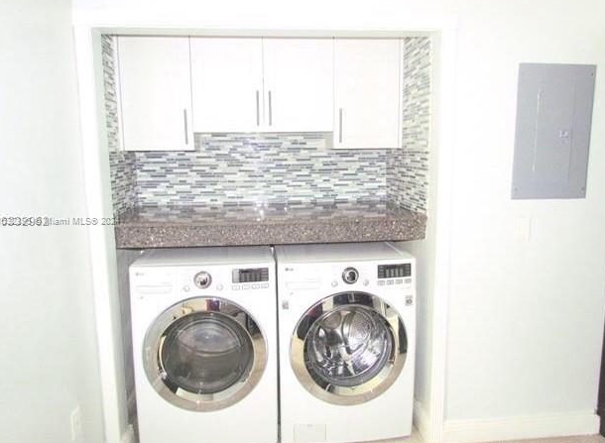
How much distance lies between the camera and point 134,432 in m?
2.00

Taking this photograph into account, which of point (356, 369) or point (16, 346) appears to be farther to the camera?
point (356, 369)

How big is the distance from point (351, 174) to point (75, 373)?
5.66 ft

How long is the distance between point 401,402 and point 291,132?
1.48 meters

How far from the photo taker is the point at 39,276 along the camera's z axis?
1.33 meters

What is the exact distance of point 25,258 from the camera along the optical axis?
125cm

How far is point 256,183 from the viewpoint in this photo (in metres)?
2.42

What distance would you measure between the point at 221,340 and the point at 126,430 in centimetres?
65

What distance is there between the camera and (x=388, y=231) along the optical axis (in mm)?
1884

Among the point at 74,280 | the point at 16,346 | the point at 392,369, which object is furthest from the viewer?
the point at 392,369

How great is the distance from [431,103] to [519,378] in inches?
53.9

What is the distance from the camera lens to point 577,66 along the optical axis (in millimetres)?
1756

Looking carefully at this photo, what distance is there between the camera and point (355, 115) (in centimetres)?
213

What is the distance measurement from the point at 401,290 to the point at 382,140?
32.0 inches

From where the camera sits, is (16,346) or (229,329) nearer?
(16,346)

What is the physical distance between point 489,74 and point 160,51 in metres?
1.51

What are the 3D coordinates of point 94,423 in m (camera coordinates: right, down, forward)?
(-0.89, 0.87, 1.74)

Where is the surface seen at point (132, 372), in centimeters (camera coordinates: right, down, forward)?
(-91, 80, 217)

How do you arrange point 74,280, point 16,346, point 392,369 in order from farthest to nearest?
point 392,369, point 74,280, point 16,346

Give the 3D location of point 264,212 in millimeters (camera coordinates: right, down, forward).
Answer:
(-201, -47, 2145)

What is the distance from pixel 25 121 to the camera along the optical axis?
4.12ft

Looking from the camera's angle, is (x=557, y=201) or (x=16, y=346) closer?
(x=16, y=346)

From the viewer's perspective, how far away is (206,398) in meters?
1.83
